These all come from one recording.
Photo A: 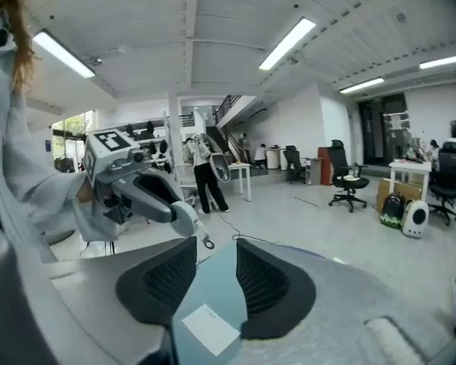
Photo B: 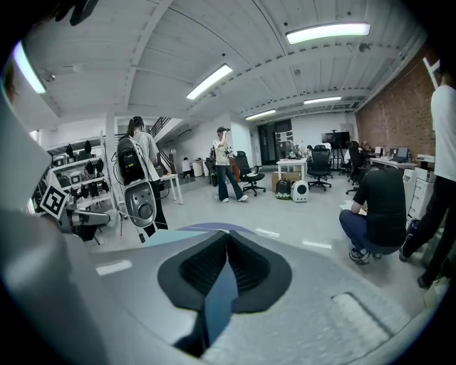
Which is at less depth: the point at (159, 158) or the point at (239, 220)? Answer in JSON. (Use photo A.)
{"result": "point at (239, 220)"}
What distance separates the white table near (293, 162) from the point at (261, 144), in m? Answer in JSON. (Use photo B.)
{"result_m": 3.43}
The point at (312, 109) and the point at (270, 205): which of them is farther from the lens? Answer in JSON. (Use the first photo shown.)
{"result": "point at (312, 109)"}
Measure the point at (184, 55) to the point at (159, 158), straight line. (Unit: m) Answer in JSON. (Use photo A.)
{"result_m": 2.01}
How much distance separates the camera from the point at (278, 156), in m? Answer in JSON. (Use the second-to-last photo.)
{"result_m": 4.52}
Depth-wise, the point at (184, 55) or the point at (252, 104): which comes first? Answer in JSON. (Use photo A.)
{"result": "point at (184, 55)"}
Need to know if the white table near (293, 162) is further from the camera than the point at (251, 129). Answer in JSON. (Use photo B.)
{"result": false}
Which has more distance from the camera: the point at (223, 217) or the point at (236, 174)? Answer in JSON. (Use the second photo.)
{"result": "point at (236, 174)"}
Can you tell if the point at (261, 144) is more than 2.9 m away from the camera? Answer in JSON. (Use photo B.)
{"result": true}
